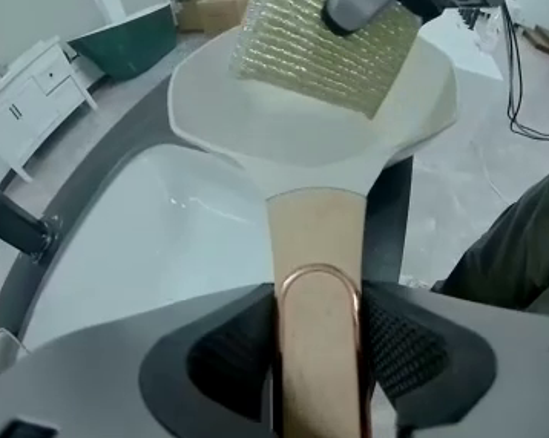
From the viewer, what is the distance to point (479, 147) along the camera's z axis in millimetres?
1029

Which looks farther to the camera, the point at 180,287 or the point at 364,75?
the point at 180,287

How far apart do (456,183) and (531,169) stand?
649mm

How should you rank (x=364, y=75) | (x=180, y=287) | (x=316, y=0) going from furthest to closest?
(x=180, y=287), (x=364, y=75), (x=316, y=0)

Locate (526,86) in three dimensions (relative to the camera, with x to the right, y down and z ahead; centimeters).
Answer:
(244.9, -120.4, 120.6)

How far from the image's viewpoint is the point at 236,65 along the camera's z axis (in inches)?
4.47

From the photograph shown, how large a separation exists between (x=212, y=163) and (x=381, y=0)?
26.7cm

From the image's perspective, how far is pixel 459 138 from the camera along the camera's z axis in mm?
956

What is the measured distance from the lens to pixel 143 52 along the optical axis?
196.7cm

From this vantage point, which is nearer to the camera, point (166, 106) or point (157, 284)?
point (157, 284)

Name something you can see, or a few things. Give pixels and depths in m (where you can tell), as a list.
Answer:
- copper-coloured handle [318,247]
- scrubber [305,29]: 0.102 m

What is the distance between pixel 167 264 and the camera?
0.268 meters

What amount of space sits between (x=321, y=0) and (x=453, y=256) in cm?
109.8

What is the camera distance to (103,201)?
0.305 m

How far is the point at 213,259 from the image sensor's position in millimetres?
260

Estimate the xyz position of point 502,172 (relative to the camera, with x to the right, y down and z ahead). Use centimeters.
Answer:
(130.2, -21.5, 93.4)

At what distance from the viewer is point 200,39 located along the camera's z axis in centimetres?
234.7

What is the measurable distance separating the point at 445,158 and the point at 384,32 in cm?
130.1
